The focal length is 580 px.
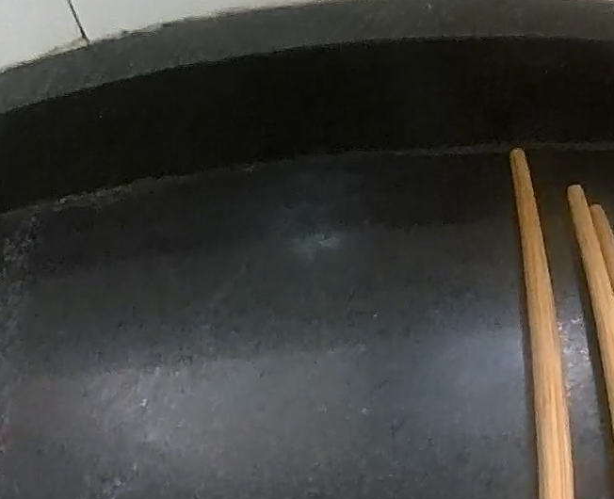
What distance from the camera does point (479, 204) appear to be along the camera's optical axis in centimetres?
14.1

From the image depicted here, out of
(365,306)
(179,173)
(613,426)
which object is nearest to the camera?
(613,426)

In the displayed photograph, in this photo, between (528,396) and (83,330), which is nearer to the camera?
(528,396)

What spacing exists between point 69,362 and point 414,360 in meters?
0.08

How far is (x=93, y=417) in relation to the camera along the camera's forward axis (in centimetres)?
12.2

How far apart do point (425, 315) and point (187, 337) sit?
54 mm

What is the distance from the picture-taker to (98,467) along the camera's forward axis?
0.379 feet

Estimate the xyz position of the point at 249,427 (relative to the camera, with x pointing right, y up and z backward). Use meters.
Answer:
(-0.013, -0.037, -0.117)

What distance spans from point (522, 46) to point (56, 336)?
13.0 centimetres

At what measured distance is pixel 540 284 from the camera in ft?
0.41

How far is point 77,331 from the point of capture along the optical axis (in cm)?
13.4

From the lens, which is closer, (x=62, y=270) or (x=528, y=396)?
(x=528, y=396)

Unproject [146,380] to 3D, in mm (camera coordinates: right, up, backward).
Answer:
(-37, -29, -125)

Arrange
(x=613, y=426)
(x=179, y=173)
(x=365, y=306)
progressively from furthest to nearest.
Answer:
(x=179, y=173) > (x=365, y=306) > (x=613, y=426)

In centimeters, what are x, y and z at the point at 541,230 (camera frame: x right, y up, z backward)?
(5.8, 0.6, -13.5)

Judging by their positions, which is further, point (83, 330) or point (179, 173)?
point (179, 173)

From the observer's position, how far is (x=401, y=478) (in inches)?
4.22

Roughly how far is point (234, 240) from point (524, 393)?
77mm

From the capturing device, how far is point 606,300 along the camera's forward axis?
0.395 feet

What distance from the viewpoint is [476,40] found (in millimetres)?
119

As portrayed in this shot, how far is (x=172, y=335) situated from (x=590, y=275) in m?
0.10

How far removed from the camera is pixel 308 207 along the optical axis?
5.71 inches

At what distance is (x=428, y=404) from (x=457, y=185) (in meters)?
0.06
